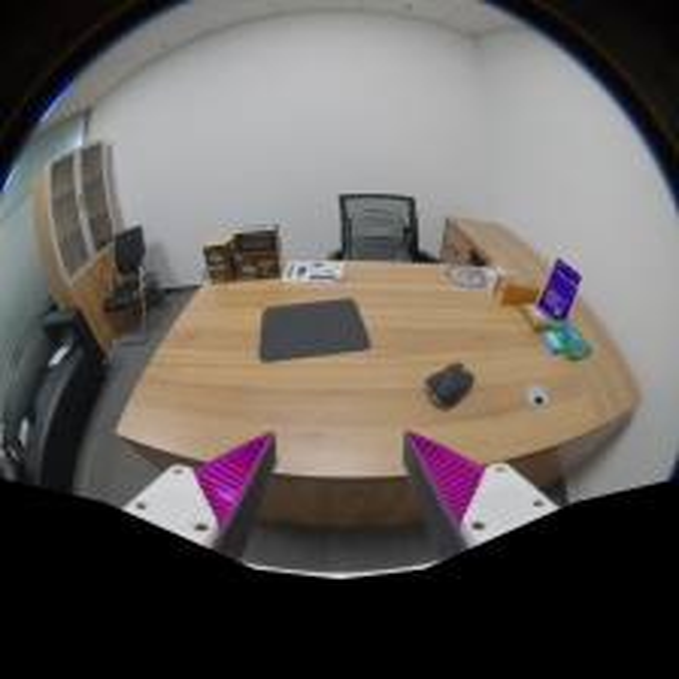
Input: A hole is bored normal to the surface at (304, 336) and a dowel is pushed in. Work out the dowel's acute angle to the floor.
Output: 89 deg
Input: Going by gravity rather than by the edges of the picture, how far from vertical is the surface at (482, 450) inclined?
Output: 90 deg
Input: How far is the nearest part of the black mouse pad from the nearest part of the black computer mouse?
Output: 16.4 cm
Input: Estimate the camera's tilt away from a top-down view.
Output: 48 deg
